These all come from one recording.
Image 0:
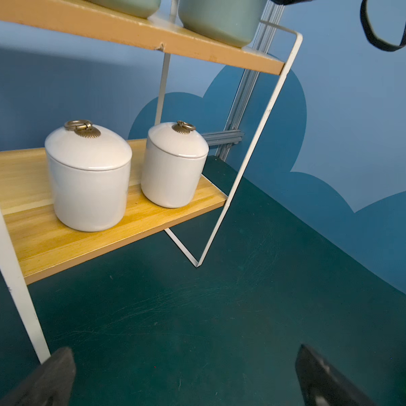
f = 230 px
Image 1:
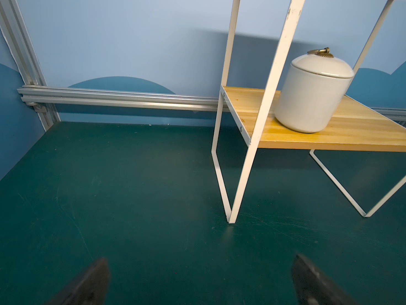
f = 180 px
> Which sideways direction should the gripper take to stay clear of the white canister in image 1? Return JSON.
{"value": "left"}
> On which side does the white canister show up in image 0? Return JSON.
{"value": "left"}
